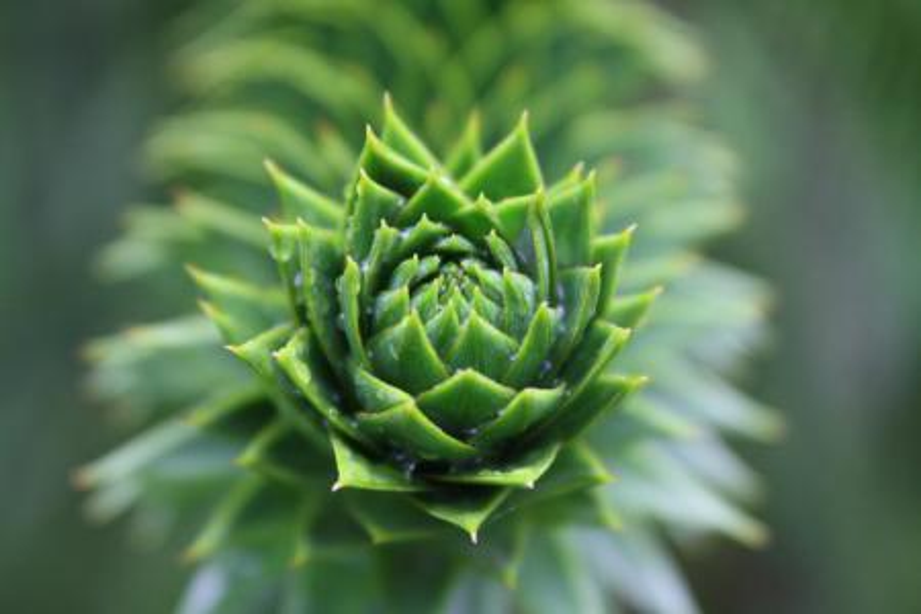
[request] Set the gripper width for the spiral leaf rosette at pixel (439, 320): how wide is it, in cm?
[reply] 6.8 cm
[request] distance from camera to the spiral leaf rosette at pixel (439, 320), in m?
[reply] 0.242 m
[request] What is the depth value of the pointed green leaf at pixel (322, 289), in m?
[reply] 0.251 m
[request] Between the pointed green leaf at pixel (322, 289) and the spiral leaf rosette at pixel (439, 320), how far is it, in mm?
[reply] 21 mm
